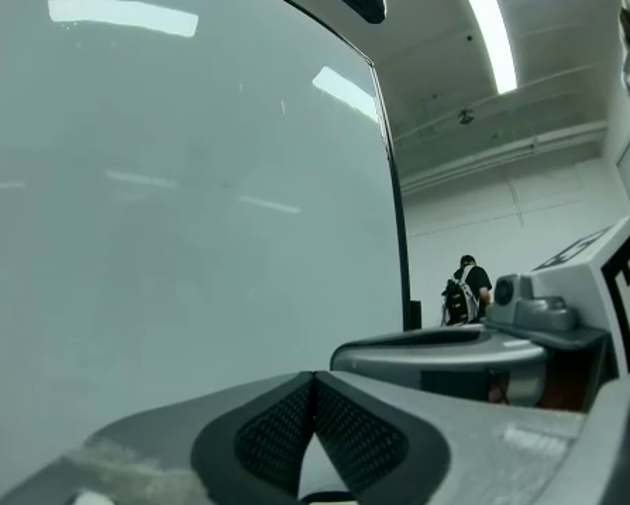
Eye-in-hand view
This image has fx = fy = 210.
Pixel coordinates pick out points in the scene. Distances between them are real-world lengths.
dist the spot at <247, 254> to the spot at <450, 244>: 3.239 m.
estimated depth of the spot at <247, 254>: 0.167 m.
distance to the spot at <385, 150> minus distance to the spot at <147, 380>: 0.207 m.
